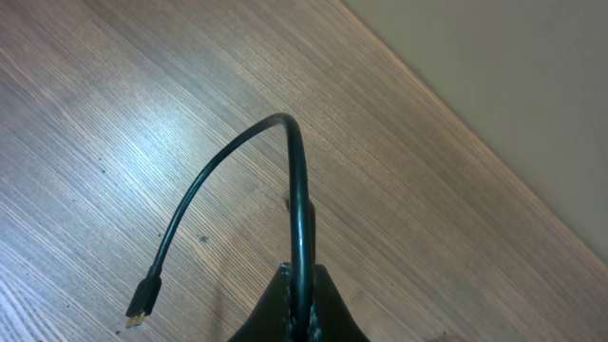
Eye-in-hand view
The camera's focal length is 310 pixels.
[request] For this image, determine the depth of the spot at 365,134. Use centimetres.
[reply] 40.4 cm
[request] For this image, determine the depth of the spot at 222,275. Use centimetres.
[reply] 31.9 cm
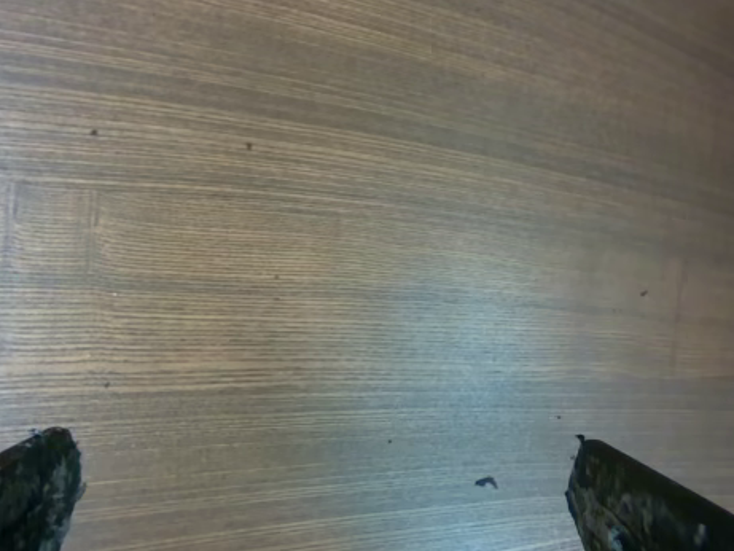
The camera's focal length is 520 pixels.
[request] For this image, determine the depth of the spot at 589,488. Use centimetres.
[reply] 9.3 cm
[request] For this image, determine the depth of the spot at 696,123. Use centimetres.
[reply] 45.6 cm
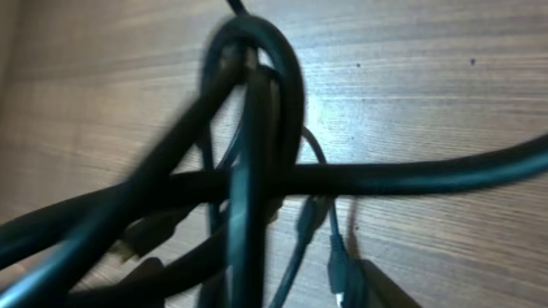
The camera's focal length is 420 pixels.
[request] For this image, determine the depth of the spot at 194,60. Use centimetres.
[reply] 45.4 cm
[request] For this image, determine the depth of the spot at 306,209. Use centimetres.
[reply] 35.3 cm
